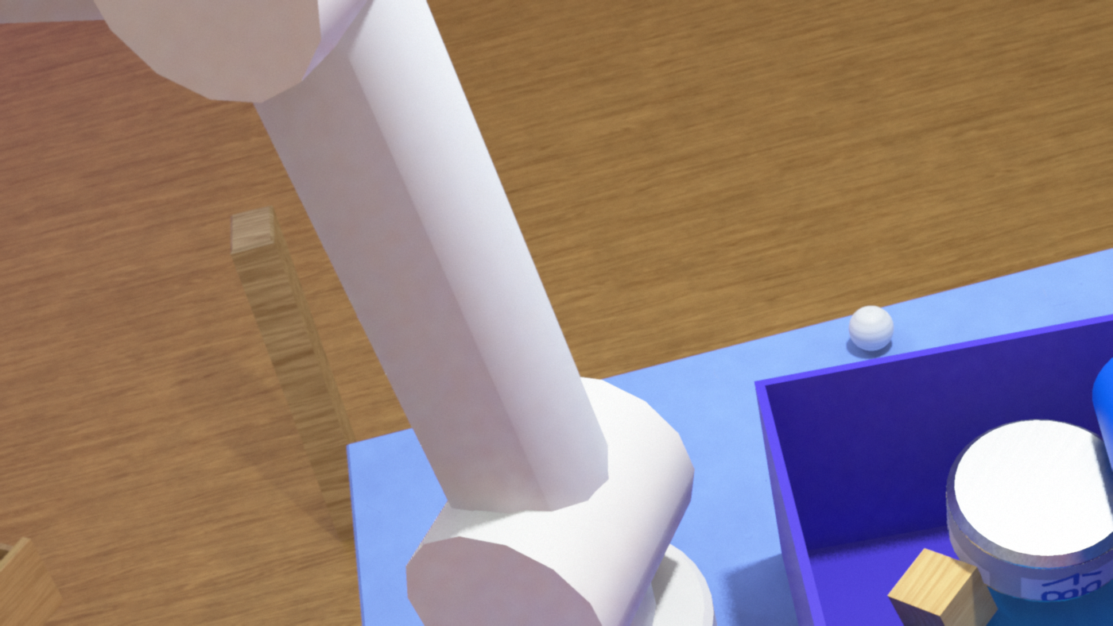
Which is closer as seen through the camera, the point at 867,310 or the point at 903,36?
the point at 867,310

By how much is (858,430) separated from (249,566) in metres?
1.646

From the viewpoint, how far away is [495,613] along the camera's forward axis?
75.0 centimetres

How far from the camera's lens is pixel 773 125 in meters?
2.991

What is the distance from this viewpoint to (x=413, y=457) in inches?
39.32

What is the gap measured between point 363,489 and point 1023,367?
393 mm

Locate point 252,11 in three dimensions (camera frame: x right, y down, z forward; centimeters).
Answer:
(-10.6, -10.5, 57.9)

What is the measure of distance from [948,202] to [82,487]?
1447mm

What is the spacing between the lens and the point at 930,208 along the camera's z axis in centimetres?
269.6

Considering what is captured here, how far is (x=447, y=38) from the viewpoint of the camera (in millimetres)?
3516

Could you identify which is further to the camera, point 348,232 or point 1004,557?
point 1004,557

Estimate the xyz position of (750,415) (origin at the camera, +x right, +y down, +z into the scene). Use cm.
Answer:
(11.4, 6.0, 97.0)

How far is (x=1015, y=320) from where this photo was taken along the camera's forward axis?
99.1 cm

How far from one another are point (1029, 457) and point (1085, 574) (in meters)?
0.061

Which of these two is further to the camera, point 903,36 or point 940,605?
point 903,36

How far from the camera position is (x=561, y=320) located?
2649 millimetres

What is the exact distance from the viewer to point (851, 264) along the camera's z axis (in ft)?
8.591
